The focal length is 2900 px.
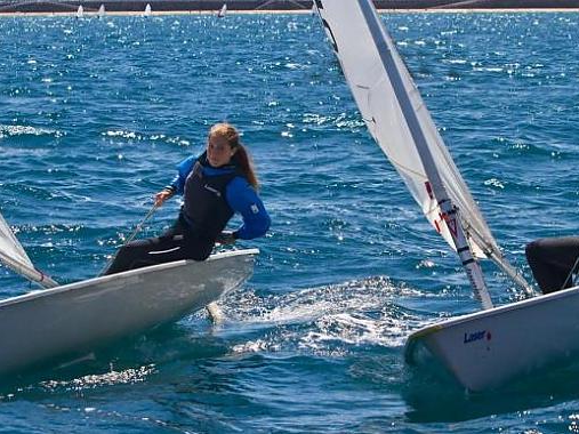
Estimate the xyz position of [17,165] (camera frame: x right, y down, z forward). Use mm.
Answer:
(-2518, -481, 26942)

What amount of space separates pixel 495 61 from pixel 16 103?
23.6 meters

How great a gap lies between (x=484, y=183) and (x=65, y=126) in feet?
34.9

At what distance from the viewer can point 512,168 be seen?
26054 millimetres

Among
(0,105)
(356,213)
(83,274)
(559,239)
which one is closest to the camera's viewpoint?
(559,239)

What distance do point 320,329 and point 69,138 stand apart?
17.1 meters

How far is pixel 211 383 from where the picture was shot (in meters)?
13.1

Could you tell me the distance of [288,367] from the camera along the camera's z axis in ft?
44.2

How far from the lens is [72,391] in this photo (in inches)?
500

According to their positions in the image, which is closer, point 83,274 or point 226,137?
point 226,137

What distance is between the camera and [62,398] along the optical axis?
492 inches

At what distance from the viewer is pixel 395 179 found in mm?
25037

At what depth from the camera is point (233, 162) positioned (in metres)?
14.2

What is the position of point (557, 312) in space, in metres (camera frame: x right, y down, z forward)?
(1.13, 0.40, 12.27)

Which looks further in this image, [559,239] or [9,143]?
[9,143]

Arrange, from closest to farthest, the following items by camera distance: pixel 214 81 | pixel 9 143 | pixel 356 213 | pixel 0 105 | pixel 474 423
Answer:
1. pixel 474 423
2. pixel 356 213
3. pixel 9 143
4. pixel 0 105
5. pixel 214 81

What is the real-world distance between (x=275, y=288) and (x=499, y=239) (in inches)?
111

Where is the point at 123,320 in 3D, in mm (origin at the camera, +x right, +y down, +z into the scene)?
(-788, 492, 13840)

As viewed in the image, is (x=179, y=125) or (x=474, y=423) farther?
(x=179, y=125)

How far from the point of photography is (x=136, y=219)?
21.1 meters

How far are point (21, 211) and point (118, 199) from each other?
1.39 metres

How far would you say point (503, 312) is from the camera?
1188 centimetres

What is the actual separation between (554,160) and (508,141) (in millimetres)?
3036
